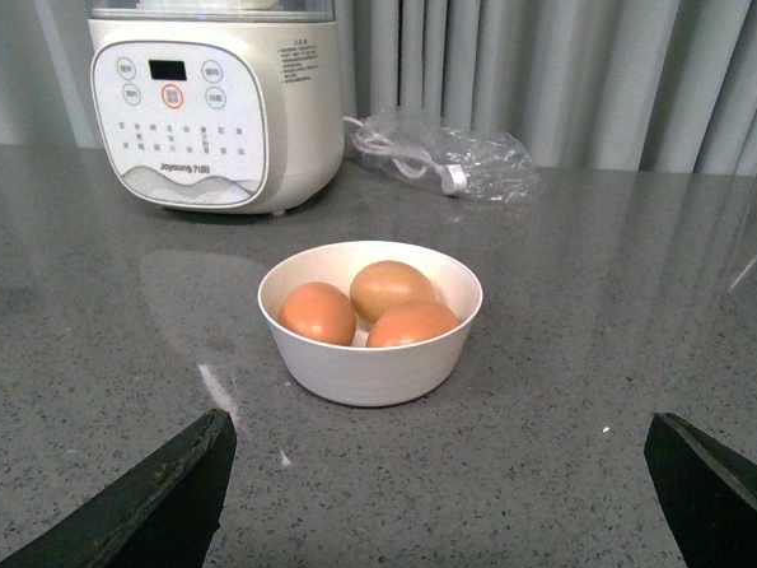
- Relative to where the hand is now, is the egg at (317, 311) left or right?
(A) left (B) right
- A
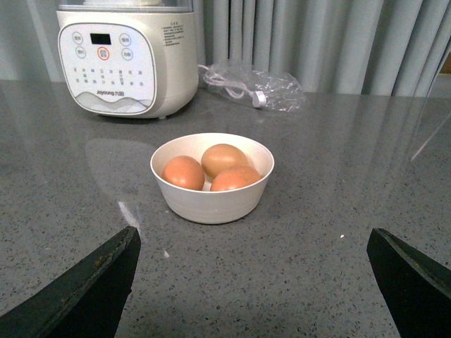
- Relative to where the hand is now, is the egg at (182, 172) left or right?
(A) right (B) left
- B
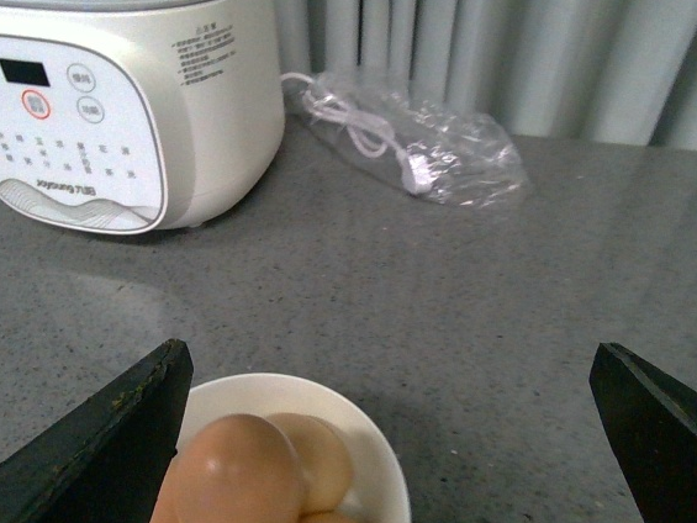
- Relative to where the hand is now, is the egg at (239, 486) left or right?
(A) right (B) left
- B
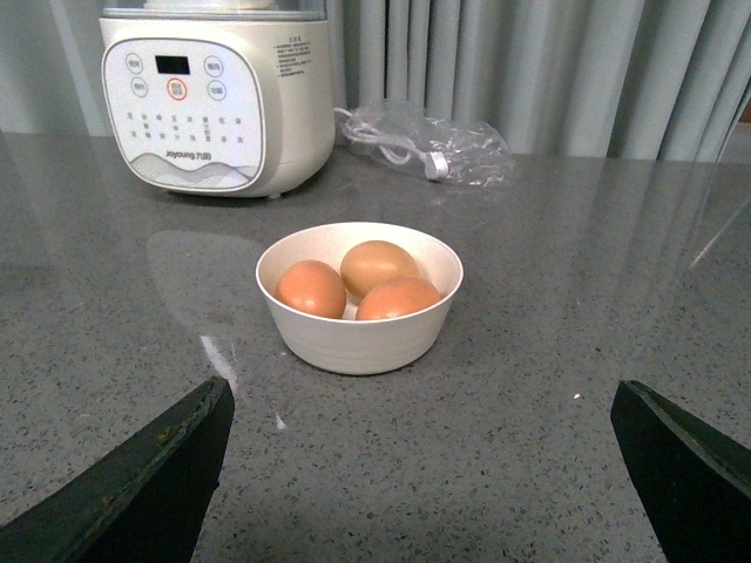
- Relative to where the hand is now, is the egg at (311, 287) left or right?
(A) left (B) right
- A
